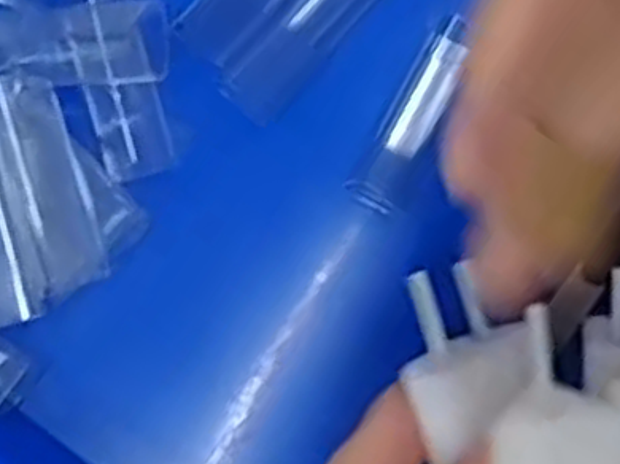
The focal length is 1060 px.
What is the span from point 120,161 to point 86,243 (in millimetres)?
27

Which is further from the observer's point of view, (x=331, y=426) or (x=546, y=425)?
(x=331, y=426)

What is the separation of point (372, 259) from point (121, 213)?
6.9 centimetres

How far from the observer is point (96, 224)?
0.900 ft

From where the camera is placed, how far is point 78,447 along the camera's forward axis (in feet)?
0.918

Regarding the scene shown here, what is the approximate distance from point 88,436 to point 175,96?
94 millimetres

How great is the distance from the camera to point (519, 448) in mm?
181

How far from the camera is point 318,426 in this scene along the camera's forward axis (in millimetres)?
288

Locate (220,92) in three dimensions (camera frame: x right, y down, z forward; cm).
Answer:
(-2.5, -3.9, 29.4)

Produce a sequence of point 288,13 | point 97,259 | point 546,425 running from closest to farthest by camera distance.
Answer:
point 546,425 → point 97,259 → point 288,13

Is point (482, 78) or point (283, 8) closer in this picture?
point (482, 78)

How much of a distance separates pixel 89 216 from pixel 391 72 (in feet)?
0.319

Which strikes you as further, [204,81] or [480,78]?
[204,81]

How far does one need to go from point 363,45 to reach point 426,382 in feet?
0.424

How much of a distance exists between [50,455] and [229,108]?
0.341 ft

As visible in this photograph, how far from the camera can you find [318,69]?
0.989ft

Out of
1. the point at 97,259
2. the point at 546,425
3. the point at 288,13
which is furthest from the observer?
the point at 288,13

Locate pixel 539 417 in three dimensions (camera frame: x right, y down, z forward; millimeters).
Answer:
(39, 32, 183)

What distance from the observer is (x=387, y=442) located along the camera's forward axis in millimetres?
217

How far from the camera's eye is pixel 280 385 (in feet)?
0.949

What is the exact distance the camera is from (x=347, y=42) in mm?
303

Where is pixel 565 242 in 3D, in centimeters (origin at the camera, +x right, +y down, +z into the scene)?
(4.1, 0.2, 17.2)

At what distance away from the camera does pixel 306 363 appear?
0.291m
